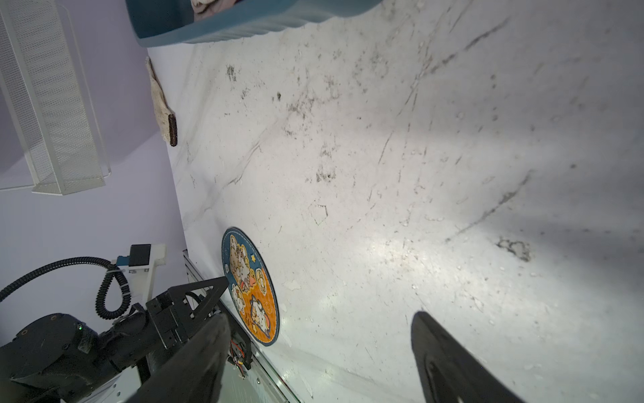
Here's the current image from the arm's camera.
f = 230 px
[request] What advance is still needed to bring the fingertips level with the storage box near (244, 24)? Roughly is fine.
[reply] 7 cm
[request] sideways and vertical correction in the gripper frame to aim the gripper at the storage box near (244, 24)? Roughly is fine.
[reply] left by 4 cm, up by 11 cm
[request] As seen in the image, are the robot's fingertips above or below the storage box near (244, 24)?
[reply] below
